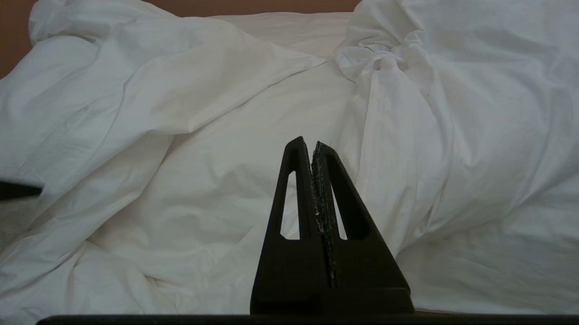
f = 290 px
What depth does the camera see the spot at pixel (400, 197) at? Depth: 0.31 metres.
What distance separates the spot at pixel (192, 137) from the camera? About 0.43 metres.
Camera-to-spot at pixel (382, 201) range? 0.29 metres or so.
